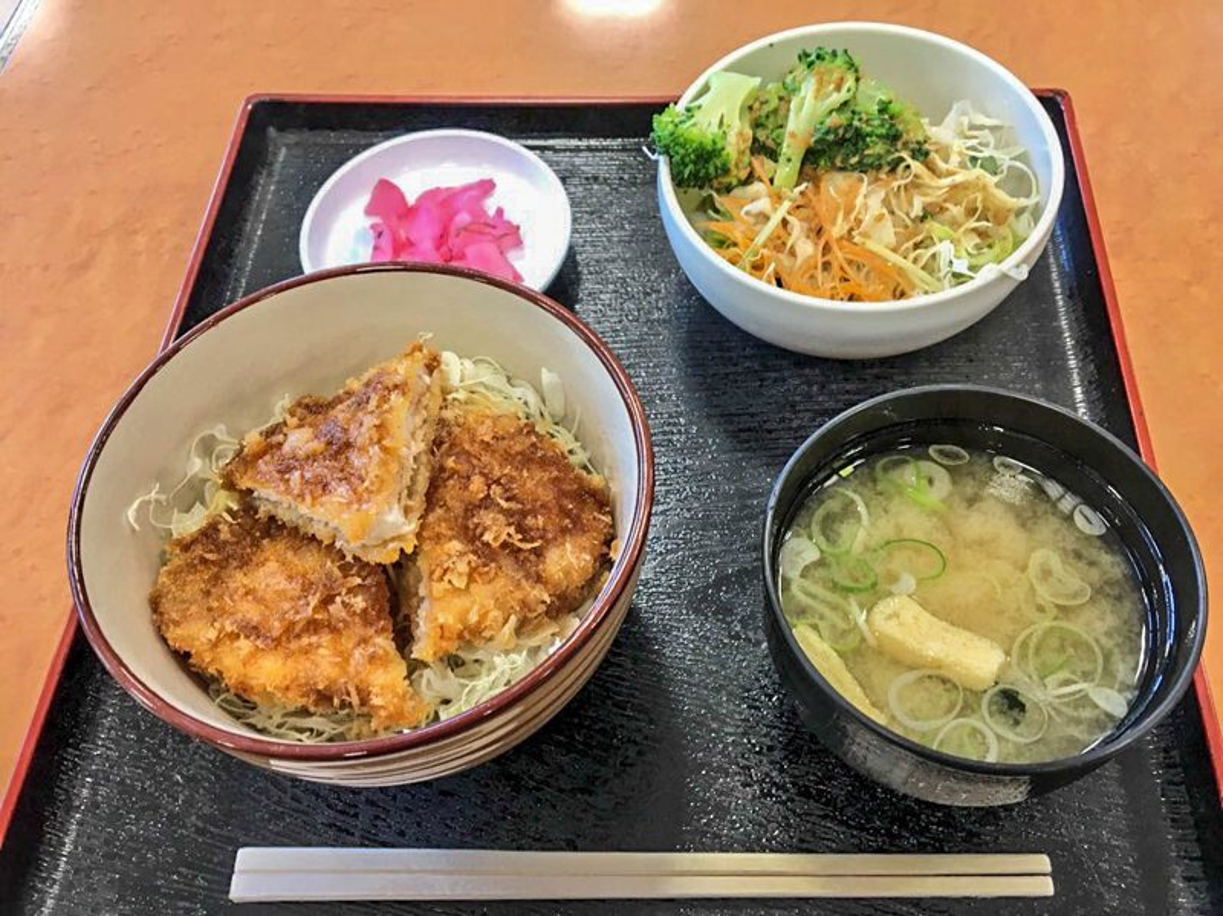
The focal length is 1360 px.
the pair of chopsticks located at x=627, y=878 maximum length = 0.20 m
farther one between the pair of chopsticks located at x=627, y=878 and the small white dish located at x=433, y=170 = the small white dish
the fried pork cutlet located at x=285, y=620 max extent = 0.07 m
